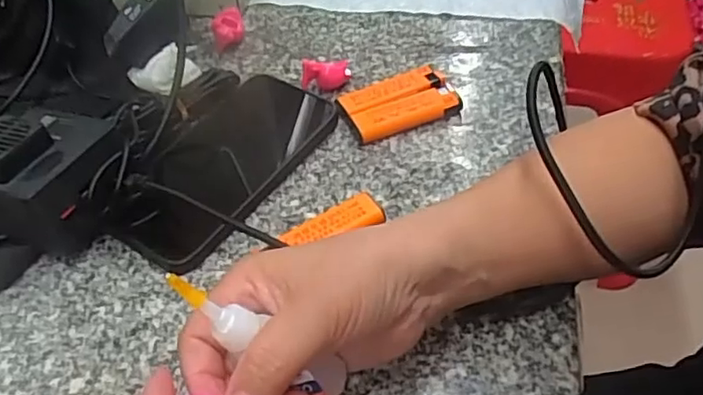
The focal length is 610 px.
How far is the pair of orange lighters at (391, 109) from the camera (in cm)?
44.8
